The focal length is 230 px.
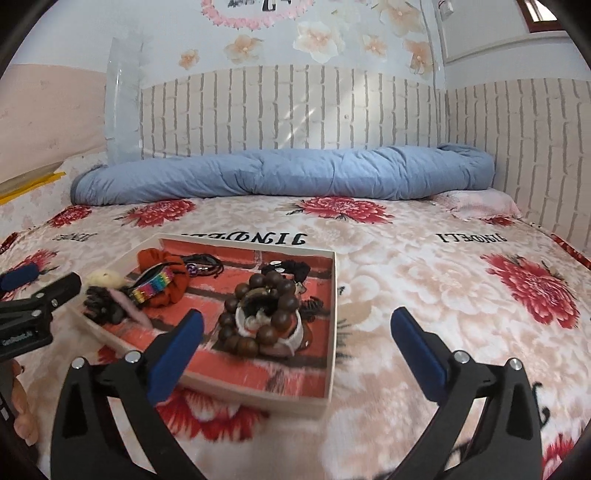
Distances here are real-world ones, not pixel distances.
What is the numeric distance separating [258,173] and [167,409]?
2.396 feet

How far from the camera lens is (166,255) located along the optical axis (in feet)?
0.973

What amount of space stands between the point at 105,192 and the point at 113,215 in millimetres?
245

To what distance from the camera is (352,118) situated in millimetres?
1059

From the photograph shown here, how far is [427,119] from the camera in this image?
104.1 cm

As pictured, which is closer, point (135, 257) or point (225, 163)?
point (135, 257)

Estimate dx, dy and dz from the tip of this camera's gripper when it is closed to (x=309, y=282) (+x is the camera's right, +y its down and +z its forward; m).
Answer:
(0.018, 0.020, 0.193)

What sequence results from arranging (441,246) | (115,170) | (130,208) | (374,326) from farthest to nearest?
(115,170) > (130,208) > (441,246) > (374,326)

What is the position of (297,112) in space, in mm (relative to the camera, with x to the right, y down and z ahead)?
(5, -675, 1044)

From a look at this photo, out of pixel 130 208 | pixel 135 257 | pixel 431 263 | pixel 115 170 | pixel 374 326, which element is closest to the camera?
pixel 374 326

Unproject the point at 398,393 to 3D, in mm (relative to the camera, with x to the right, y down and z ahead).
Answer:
(90, 135, 155)

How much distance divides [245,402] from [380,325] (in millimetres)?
168

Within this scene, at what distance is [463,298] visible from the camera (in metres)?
0.258

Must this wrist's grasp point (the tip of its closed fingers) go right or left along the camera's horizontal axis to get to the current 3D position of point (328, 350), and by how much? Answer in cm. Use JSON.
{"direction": "right", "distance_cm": 3.0}

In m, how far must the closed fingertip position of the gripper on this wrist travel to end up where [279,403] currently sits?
0.081

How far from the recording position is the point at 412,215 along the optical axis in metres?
0.626

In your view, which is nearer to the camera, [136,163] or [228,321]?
[228,321]

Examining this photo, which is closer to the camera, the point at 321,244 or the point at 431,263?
the point at 431,263

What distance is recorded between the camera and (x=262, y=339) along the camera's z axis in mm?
179

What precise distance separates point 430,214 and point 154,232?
80.2cm

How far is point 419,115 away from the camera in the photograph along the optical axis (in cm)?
103.4

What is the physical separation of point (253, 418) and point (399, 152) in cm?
94.6

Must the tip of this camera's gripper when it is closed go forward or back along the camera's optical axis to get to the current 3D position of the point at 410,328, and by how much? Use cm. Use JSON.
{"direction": "back", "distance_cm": 4.1}

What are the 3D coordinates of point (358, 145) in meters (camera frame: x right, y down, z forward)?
(0.333, -0.524, 1.122)

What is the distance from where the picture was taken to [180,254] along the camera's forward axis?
37.9cm

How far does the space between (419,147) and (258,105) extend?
32.04 inches

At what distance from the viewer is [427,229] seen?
0.514 m
